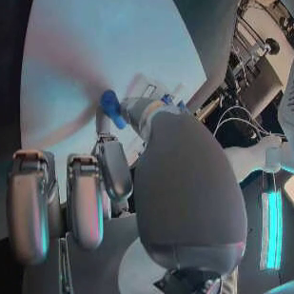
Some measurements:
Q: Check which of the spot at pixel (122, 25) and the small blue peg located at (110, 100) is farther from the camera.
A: small blue peg located at (110, 100)
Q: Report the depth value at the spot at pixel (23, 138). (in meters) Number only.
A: 0.074
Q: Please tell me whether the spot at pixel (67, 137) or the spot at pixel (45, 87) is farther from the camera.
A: spot at pixel (67, 137)
